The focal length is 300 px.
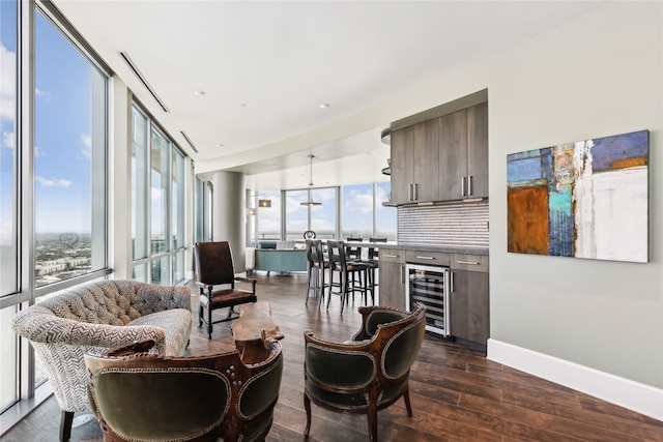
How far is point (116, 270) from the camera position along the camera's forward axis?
3648mm

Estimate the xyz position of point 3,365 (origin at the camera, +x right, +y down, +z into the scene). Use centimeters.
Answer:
(-229, 101, 212)

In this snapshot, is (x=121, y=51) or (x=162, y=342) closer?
(x=162, y=342)

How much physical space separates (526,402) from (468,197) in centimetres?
208

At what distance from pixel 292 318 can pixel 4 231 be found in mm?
3192

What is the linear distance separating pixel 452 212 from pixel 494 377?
2.08m

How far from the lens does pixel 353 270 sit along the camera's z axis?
520 centimetres

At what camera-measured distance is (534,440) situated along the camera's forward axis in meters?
1.87

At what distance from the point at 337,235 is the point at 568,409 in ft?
33.7

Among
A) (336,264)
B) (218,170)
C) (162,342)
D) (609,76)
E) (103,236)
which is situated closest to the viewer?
(162,342)

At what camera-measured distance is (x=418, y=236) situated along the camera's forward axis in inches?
179

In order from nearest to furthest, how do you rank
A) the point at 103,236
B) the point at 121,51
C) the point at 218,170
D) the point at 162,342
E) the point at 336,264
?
1. the point at 162,342
2. the point at 121,51
3. the point at 103,236
4. the point at 336,264
5. the point at 218,170

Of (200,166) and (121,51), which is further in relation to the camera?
(200,166)

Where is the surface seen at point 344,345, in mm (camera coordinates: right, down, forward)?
(75, 720, 1759)

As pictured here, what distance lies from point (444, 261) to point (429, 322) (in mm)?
828

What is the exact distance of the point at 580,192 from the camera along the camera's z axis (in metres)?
2.44

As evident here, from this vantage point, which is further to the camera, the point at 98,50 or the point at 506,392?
the point at 98,50

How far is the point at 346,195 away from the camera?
12.3 m

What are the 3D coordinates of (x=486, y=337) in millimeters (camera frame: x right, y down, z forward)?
(1624, 1227, 3186)

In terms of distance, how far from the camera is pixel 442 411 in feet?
7.14

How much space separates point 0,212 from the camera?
6.77 ft

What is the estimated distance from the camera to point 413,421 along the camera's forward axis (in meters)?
2.06

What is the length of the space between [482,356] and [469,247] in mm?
1145
